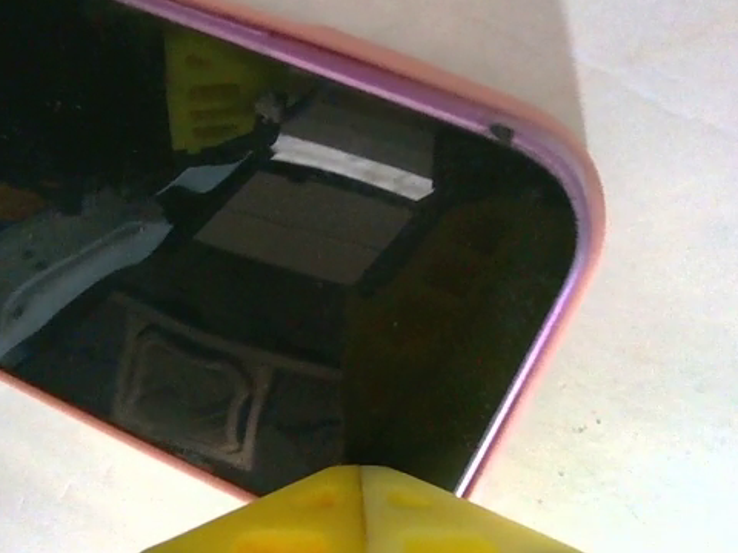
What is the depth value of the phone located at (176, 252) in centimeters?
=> about 9.4 centimetres
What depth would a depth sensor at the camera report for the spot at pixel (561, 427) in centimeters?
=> about 9.1 centimetres
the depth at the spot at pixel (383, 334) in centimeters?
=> about 9.0 centimetres
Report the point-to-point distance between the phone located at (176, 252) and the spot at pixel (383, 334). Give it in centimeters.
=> about 3.5 centimetres
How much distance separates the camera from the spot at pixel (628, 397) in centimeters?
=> about 8.6 centimetres
